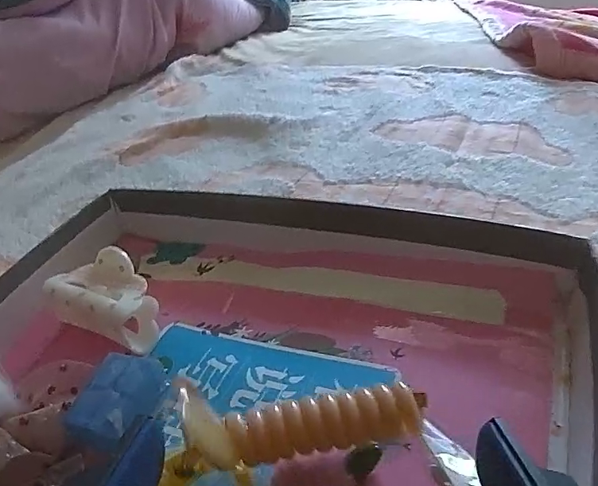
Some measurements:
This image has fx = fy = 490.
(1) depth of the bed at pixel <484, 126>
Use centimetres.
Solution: 43.1 cm
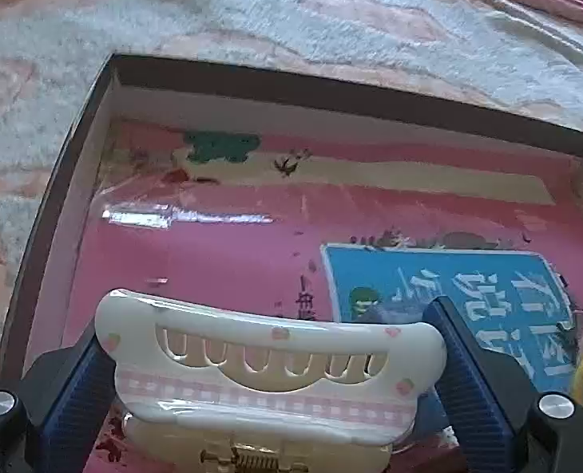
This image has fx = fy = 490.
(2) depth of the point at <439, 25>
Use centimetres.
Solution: 45.0 cm
